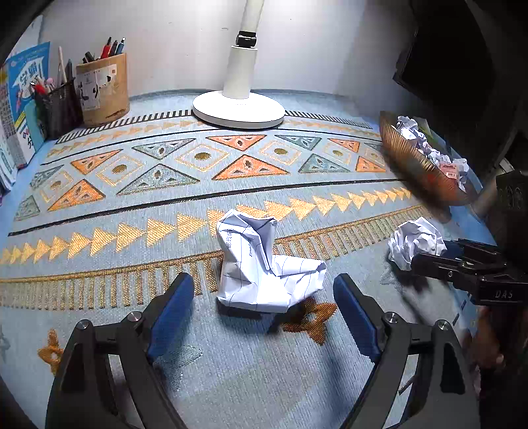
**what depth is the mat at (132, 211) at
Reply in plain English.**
Roughly 15.5cm.

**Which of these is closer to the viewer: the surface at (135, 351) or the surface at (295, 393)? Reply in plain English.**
Going with the surface at (135, 351).

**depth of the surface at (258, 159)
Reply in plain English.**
I'd say 23.3cm.

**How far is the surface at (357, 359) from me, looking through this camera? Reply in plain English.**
It's 11.1cm away.

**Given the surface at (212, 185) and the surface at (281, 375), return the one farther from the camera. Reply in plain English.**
That's the surface at (212, 185).

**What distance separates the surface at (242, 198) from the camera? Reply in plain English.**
Around 18.9cm.

